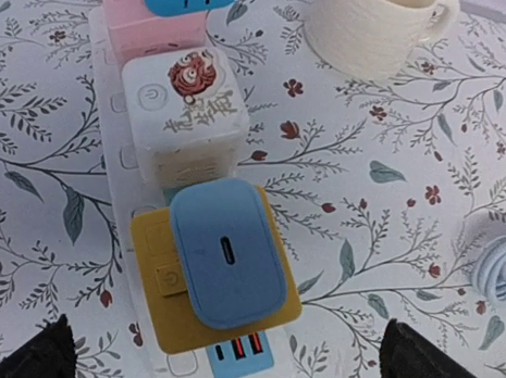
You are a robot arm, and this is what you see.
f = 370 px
- If a banner gradually covered the image from the bottom up, which of the white power strip at [209, 374] or the blue plug at [225, 264] would be hidden first?
= the white power strip
- If you ran np.flipud on the photo, which side would the yellow cube socket at [157, 313] appear on, right or left?
= left
